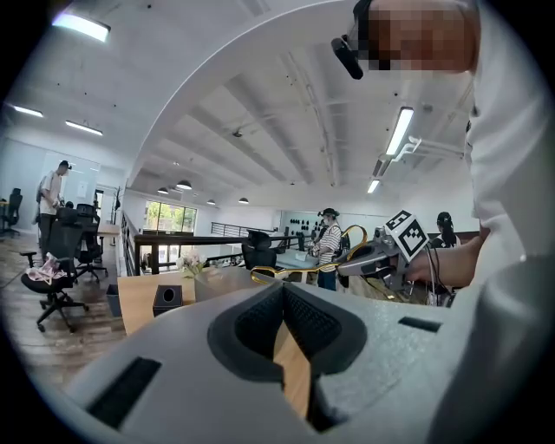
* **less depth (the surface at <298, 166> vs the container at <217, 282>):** The container at <217, 282>
